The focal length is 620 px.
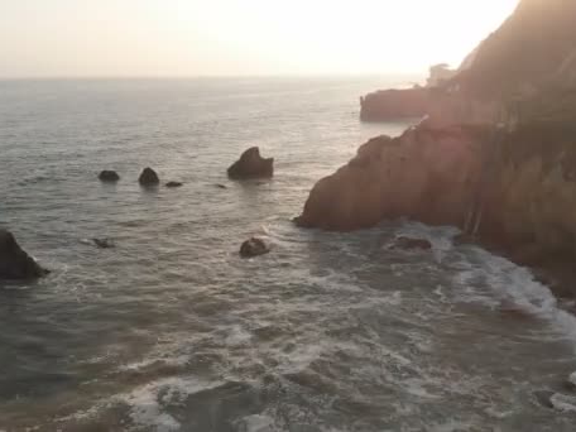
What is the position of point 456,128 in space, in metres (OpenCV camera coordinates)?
(14.03, -7.32, 52.68)

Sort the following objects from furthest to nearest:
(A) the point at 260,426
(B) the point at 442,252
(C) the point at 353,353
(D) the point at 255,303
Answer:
(B) the point at 442,252 > (D) the point at 255,303 > (C) the point at 353,353 > (A) the point at 260,426

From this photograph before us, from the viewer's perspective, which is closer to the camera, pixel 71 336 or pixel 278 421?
pixel 278 421

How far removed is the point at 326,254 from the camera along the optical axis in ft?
153

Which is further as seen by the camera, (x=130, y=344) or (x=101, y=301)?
(x=101, y=301)

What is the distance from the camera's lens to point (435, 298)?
3742 centimetres

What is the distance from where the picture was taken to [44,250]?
47.1m

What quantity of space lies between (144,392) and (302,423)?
23.2ft

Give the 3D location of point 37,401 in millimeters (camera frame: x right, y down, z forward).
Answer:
(-10609, 7834, 25923)

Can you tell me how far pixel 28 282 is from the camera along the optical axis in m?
40.4

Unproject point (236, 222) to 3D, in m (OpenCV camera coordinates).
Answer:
(-4.69, 0.64, 56.87)

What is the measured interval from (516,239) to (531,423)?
76.2ft

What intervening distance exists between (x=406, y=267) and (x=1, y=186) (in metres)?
49.8

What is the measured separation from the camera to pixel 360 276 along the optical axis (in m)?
41.7

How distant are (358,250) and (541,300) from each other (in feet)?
46.7

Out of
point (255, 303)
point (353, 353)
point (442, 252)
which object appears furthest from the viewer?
point (442, 252)

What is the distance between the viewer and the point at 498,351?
1200 inches

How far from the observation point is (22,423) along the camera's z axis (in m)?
24.1

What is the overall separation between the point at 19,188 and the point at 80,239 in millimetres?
23919

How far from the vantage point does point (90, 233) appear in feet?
171

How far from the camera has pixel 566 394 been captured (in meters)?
26.5

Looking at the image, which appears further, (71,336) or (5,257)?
(5,257)

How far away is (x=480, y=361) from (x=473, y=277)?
1201cm
